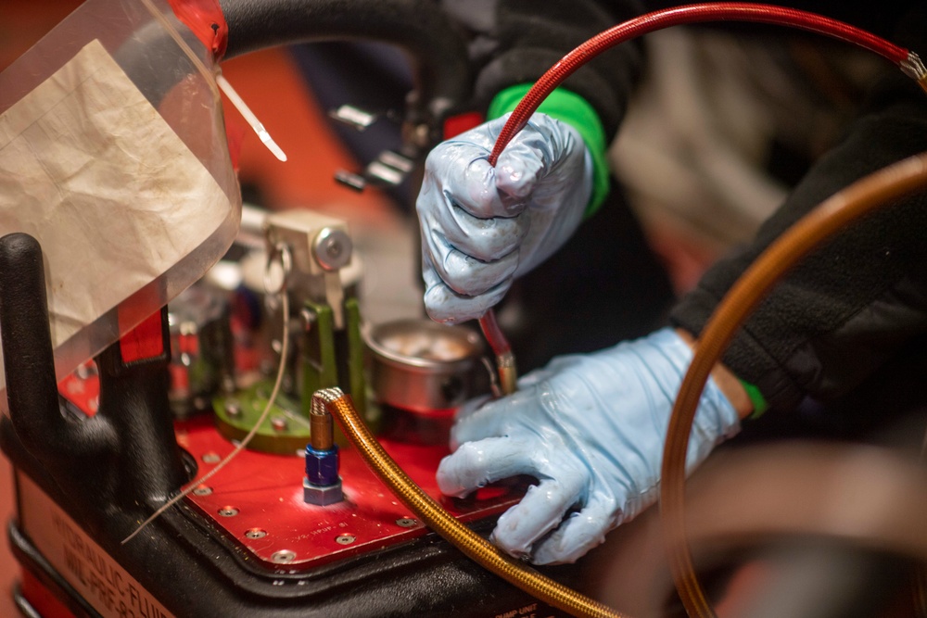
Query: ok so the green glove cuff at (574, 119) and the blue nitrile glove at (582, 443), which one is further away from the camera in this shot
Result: The green glove cuff
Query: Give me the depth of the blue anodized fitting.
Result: About 69.3 cm
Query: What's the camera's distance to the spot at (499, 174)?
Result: About 65.5 cm
